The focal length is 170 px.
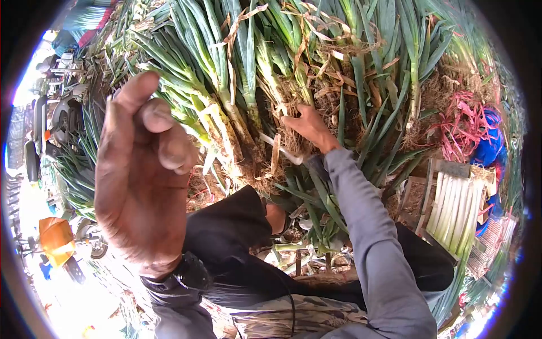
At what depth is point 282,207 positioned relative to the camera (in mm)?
613

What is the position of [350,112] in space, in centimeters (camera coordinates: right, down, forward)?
(26.1, -20.3, 49.1)

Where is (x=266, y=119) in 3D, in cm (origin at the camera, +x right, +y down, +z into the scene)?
(-1.1, -19.1, 58.4)

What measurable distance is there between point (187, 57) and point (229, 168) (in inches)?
18.04

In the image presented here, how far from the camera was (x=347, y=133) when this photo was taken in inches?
20.25

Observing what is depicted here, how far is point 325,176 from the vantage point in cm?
41.0

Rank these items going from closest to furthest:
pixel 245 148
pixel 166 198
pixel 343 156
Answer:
pixel 166 198
pixel 343 156
pixel 245 148

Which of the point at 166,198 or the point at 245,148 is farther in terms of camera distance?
the point at 245,148

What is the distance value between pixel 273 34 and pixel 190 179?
25.93 inches

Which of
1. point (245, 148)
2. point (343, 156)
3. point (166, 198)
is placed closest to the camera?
point (166, 198)

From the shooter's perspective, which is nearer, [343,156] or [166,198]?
[166,198]

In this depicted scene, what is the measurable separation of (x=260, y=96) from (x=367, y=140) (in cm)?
40.1

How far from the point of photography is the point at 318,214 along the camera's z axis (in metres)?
0.580

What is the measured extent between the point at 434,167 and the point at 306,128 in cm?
48.7

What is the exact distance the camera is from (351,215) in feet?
1.114

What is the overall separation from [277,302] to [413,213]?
73.9 cm

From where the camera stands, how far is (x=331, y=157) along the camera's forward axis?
1.182ft

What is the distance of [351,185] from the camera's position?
1.097ft

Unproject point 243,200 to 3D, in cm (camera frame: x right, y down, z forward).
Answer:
(-6.9, 6.7, 44.5)

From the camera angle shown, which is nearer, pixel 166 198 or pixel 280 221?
pixel 166 198

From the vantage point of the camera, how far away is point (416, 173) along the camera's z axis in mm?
562

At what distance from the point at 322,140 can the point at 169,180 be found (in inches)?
12.90

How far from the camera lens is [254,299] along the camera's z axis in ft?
1.012
